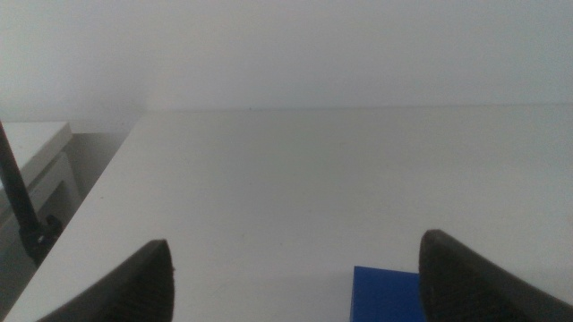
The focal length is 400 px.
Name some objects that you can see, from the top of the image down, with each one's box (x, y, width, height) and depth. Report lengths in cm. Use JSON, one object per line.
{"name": "black pole", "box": [0, 122, 40, 109], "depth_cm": 43.1}
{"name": "blue box", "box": [350, 267, 75, 55], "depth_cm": 24.1}

